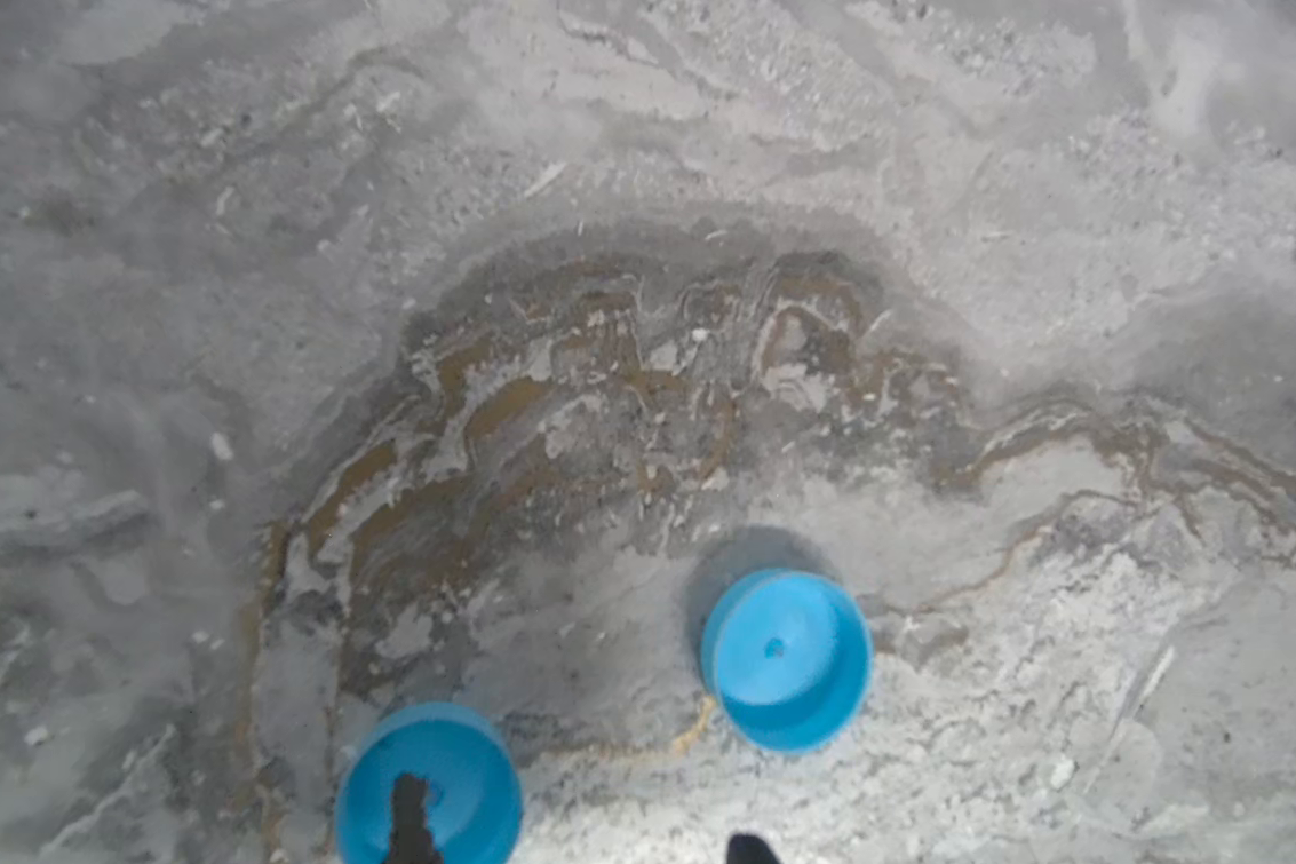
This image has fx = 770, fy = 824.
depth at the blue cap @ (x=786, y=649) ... 12 cm.
